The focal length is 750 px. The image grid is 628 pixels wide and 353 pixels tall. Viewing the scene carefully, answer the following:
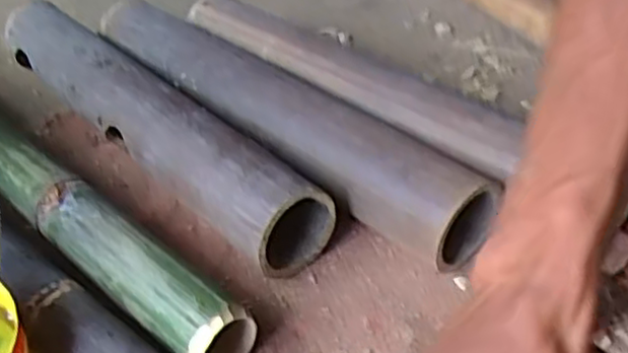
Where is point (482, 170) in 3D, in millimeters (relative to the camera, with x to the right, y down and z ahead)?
(131, -4, 606)

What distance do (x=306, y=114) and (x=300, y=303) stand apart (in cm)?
17.7

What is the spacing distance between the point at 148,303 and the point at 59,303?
0.067 meters

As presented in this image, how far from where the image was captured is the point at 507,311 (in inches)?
11.69

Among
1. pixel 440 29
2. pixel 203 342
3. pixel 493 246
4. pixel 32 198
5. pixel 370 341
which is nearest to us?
pixel 493 246

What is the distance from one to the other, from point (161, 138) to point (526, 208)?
0.406 metres

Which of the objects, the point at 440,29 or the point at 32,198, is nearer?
the point at 32,198

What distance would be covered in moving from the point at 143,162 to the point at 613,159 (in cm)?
47.8

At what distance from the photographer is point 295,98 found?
697mm

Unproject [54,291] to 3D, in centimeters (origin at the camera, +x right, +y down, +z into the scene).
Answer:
(-19.6, 8.7, 54.4)

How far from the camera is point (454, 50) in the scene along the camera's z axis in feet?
2.970

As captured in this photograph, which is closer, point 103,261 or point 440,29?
point 103,261

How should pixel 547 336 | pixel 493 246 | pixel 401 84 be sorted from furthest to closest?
pixel 401 84
pixel 493 246
pixel 547 336

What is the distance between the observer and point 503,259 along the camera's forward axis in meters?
0.313

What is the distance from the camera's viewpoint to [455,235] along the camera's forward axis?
0.604 m

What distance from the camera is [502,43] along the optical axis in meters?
0.895

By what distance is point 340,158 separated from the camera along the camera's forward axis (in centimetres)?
63.0

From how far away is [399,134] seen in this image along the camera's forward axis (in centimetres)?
64.8

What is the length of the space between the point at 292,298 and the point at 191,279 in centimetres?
10.0

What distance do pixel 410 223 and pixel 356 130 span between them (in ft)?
0.345

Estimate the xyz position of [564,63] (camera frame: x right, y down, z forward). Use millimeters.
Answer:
(104, -47, 329)

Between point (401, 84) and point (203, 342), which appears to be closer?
point (203, 342)

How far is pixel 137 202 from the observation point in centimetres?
70.3
